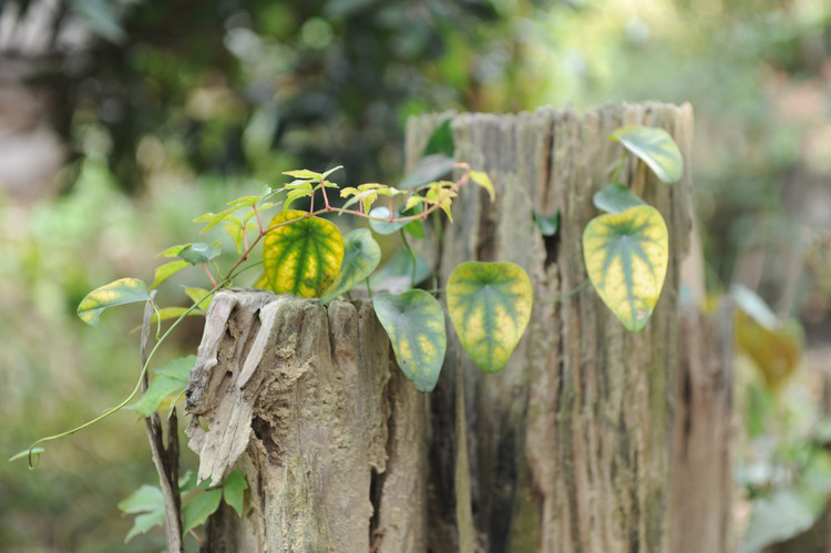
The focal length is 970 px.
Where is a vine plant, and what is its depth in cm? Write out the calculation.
Pixel: (356, 258)
Opposite edges: (12, 458), (677, 175)
Size in pixels = √((677 − 12)² + (458 − 175)²) = 723 px
True size ≈ 34.9 cm
Distance = focal length × true size ÷ size in pixels = 970 × 34.9 ÷ 723 = 46.8 cm
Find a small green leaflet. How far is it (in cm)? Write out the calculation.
Pixel: (627, 262)
Opposite edges: (625, 211), (633, 331)
Size in pixels = √((633 − 625)² + (331 − 211)²) = 120 px
True size ≈ 5.9 cm
Distance = focal length × true size ÷ size in pixels = 970 × 5.9 ÷ 120 = 47.7 cm
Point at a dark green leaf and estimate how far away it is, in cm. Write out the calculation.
Pixel: (489, 309)
Opposite edges: (488, 263), (491, 371)
Size in pixels = √((491 − 488)² + (371 − 263)²) = 108 px
True size ≈ 5.2 cm
Distance = focal length × true size ÷ size in pixels = 970 × 5.2 ÷ 108 = 46.7 cm
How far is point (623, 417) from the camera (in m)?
0.543
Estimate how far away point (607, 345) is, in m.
0.540
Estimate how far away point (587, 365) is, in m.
0.541
